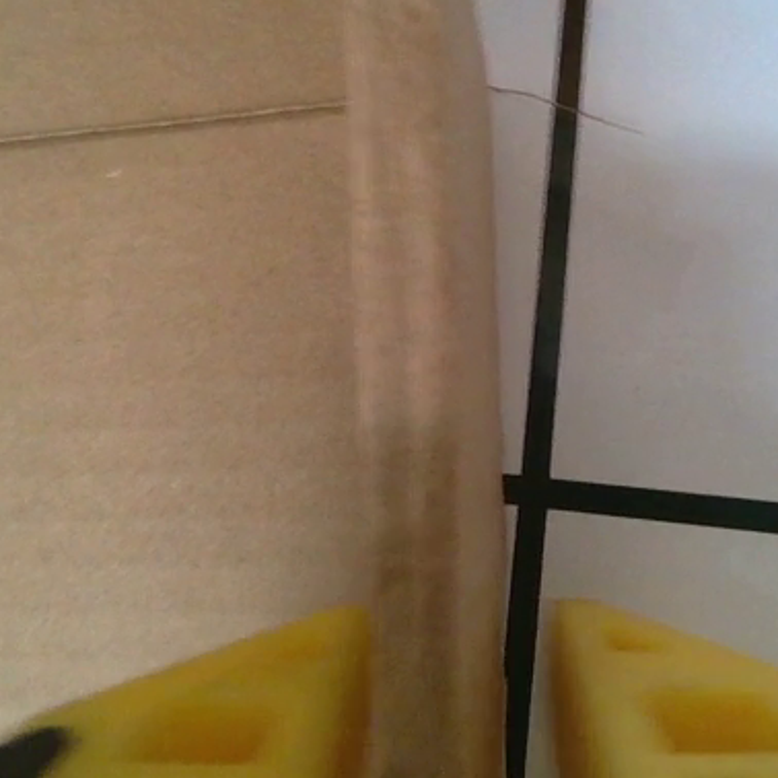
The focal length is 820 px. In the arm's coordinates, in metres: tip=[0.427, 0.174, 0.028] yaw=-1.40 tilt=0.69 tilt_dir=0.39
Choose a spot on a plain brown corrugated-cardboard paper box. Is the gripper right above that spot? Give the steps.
Plain brown corrugated-cardboard paper box: at (140, 311)
Spot straight below the gripper: (462, 646)
Offset right in the picture ≈ -0.050 m
Offset up in the picture ≈ 0.045 m
Picture right, in the arm's axes = (cos(yaw), sin(yaw)) = (cos(-1.40), sin(-1.40)) = (0.170, -0.985)
Picture up, in the arm's axes = (-sin(yaw), cos(yaw)) = (0.985, 0.170)
Move = offset right × picture right + offset up × picture up = -0.050 × (0.170, -0.985) + 0.045 × (0.985, 0.170) = (0.036, 0.057) m
New position = tip + move = (0.427, 0.174) + (0.036, 0.057) = (0.463, 0.231) m
Distance to move = √(0.036² + 0.057²) = 0.067 m
Lined up (within 0.02 m)? 0.067 ≥ 0.02, so no
